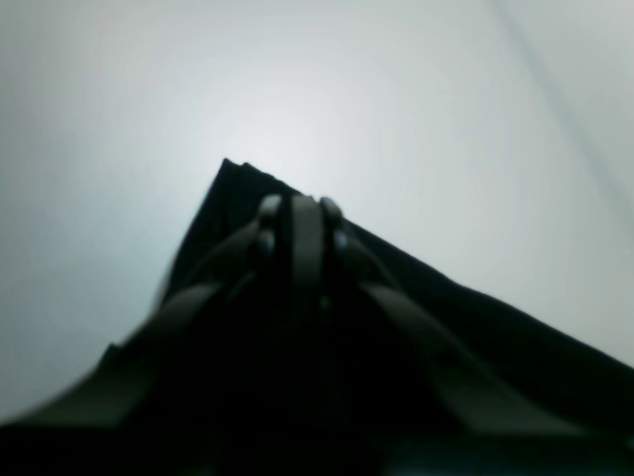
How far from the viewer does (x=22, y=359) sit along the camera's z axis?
138 millimetres

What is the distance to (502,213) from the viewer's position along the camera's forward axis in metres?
0.23

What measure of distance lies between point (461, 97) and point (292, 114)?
0.377 ft

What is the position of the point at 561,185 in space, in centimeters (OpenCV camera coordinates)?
(16.1, -3.5, 24.9)

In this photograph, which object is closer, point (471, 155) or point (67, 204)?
point (67, 204)

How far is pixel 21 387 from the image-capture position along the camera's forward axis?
0.448 feet

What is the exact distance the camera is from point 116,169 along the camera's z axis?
16.3cm

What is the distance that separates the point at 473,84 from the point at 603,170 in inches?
4.52

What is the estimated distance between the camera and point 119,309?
15.3cm

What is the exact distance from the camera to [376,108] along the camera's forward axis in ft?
0.70

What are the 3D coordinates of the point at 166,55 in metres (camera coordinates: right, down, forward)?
(-0.077, -0.094, 0.179)

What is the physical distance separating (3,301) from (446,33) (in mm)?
288

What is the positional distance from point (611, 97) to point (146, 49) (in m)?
0.32

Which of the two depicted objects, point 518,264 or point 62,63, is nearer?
point 62,63

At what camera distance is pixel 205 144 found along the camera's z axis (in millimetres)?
178

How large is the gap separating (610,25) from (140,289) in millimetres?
395

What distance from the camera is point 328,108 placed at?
0.670 feet

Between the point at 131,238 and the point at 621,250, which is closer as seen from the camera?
the point at 131,238

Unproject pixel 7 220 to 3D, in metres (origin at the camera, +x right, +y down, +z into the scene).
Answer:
(-0.134, -0.008, 0.145)

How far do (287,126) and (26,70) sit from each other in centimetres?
12.5

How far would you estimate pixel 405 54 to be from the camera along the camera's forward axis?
229mm
